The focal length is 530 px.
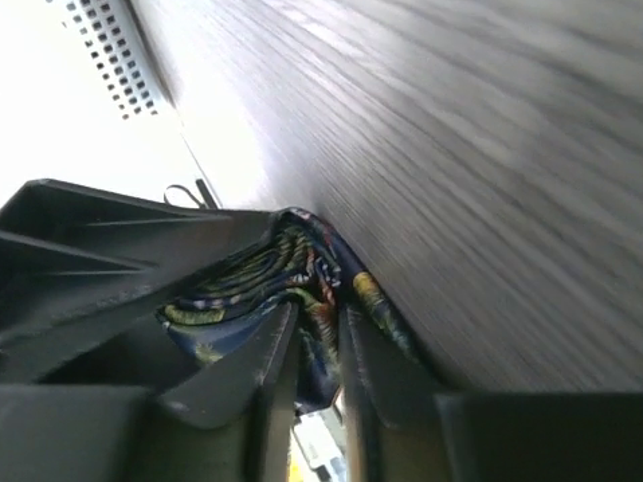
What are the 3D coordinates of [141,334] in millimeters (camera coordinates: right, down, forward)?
(-63, 33, 183)

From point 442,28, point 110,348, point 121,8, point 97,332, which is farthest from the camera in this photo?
point 121,8

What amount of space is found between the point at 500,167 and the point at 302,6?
55mm

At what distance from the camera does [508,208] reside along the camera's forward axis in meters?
0.064

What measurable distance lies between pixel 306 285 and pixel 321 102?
5.1 cm

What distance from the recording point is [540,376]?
0.074 metres

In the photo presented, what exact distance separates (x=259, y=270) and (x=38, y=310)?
6.2 cm

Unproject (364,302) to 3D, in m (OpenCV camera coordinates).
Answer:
(0.011, 0.015, 0.131)

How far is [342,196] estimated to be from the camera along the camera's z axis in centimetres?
12.5

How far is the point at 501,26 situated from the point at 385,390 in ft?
0.182

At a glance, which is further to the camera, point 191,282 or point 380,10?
point 191,282

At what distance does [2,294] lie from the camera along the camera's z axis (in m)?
0.150

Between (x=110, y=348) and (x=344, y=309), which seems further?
(x=110, y=348)

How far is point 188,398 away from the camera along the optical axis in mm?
77

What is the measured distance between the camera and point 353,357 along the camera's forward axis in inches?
4.39

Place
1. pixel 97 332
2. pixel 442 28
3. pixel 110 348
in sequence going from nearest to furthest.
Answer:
pixel 442 28, pixel 97 332, pixel 110 348

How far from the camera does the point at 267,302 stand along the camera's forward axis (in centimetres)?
13.8

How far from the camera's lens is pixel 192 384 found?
86 millimetres

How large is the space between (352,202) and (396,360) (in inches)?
1.54

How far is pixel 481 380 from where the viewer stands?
0.095 meters

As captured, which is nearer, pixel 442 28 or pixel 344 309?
pixel 442 28

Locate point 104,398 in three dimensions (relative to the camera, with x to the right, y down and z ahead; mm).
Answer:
(-17, 12, 41)

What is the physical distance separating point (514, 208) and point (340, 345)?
8.5 centimetres
